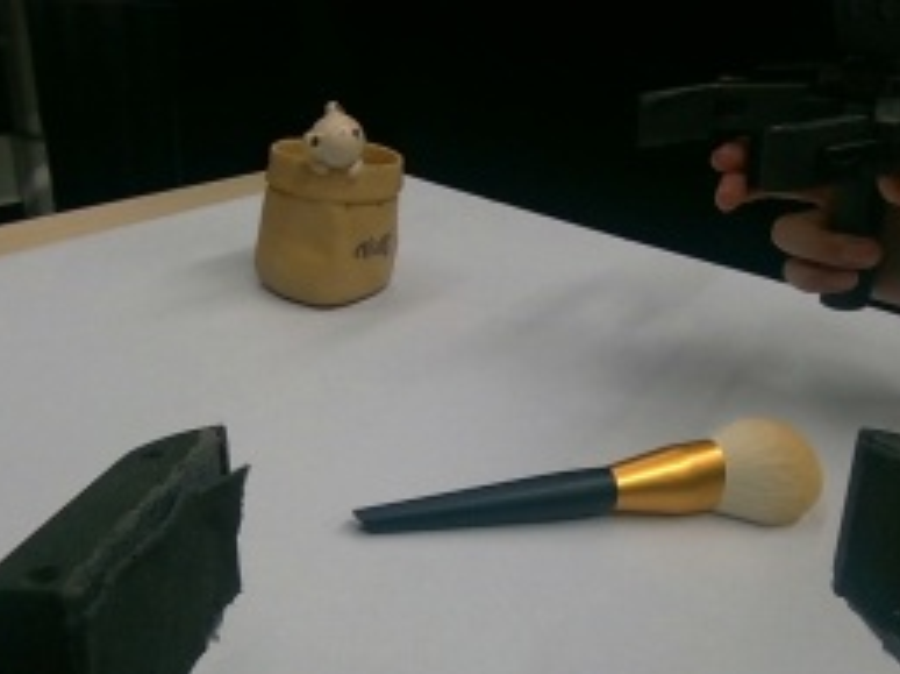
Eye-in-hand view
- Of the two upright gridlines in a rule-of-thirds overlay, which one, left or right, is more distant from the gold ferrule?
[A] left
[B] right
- [A] left
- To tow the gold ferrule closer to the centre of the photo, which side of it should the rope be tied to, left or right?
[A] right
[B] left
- [B] left
